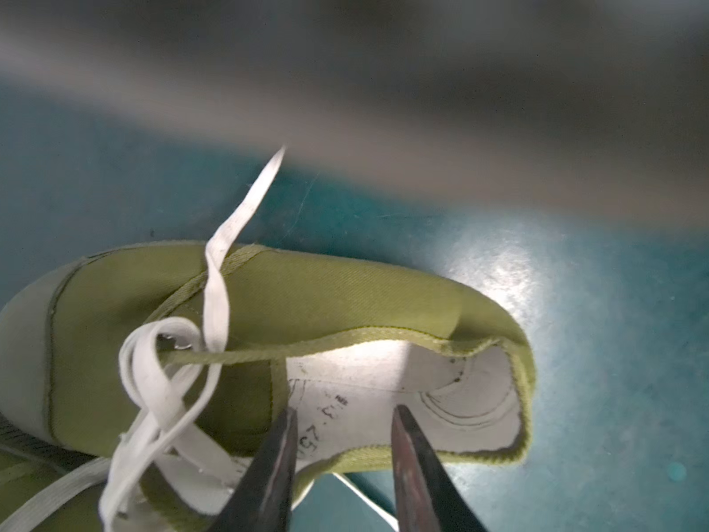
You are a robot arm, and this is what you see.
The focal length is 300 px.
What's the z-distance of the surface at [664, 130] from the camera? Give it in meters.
That's 0.182 m.
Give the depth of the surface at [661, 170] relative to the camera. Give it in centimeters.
Around 18.3 cm.
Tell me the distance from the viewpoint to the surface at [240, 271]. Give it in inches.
The camera is 5.0 in from the surface at [240, 271].
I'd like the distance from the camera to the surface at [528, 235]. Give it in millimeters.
It's 181 mm away.
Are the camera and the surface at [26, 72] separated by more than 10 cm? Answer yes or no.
yes
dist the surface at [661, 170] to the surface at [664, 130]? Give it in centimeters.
About 2.3 cm.
